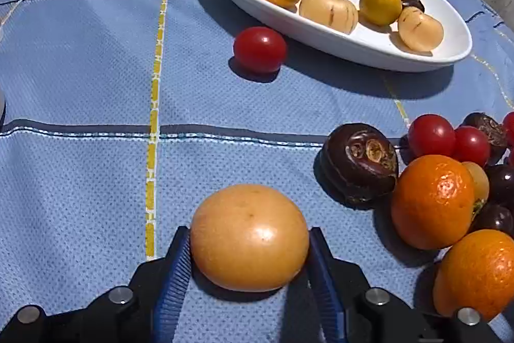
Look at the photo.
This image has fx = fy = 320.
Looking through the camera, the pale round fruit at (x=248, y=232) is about 10.3 cm away.
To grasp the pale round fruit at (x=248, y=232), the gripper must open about 4.2 cm.
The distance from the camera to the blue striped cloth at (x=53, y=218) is 12.2 cm.
